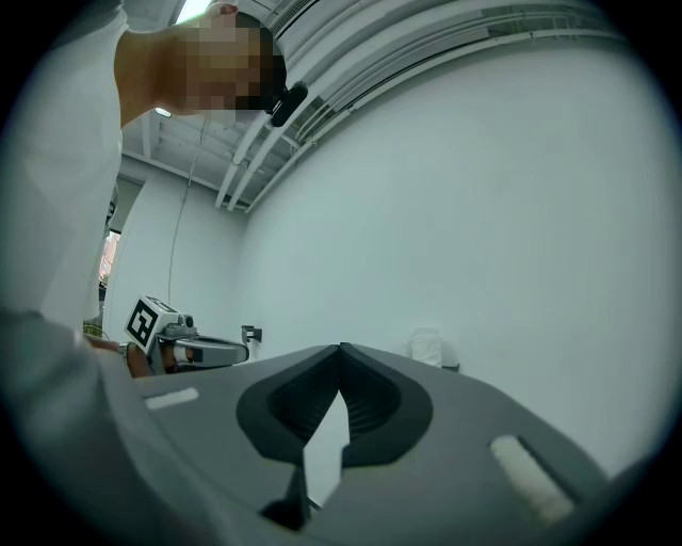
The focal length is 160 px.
Query: Let me know the depth of point (x=345, y=309). Report lengths in centimetres.
Result: about 59.9 cm
Query: So how far away from us is point (x=308, y=242) in this picture? Report lengths in centimetres.
Result: about 88.4 cm
Query: am i right that point (x=217, y=209) is further from camera than point (x=314, y=337)
Return a boolean.
Result: true
